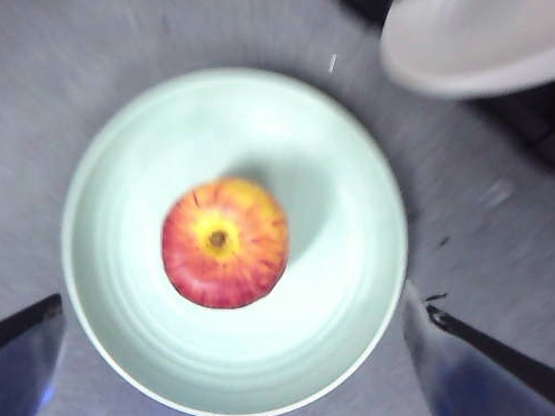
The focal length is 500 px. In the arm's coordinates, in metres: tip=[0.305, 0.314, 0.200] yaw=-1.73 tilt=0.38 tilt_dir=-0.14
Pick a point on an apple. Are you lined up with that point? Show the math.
Apple: pixel (225, 242)
Where the gripper would land: (238, 266)
Offset right in the picture: about -0.006 m
Offset up in the picture: about 0.012 m
Picture right, in the arm's axes = (cos(yaw), sin(yaw)) = (cos(-1.73), sin(-1.73)) = (-0.159, -0.987)
Picture up, in the arm's axes = (-sin(yaw), cos(yaw)) = (0.987, -0.159)
Move = offset right * picture right + offset up * picture up = -0.006 * (-0.159, -0.987) + 0.012 * (0.987, -0.159) = (0.013, 0.004) m
New position = tip + move = (0.305, 0.314) + (0.013, 0.004) = (0.318, 0.318) m
Length of the move = sqrt(0.013^2 + 0.004^2) = 0.014 m
Lined up (within 0.02 m)? 0.014 < 0.02, so yes
